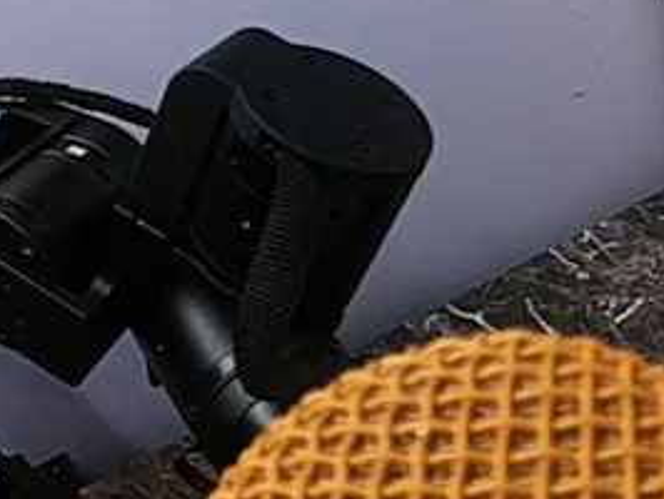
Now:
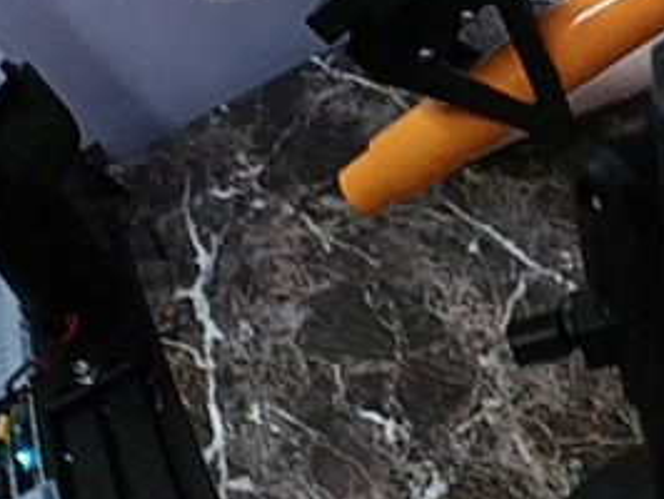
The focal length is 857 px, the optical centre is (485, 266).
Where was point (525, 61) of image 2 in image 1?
moved
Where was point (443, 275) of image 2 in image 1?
out of view
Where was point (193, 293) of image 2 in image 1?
out of view
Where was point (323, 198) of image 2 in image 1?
out of view
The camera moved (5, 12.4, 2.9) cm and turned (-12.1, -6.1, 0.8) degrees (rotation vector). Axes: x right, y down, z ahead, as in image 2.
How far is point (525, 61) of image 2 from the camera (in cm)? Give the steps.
In image 1: it moved, so can't triangulate
Depth by eye: about 30.9 cm
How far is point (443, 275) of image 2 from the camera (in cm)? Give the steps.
In image 1: out of view, so can't triangulate
Depth by eye: about 44.2 cm
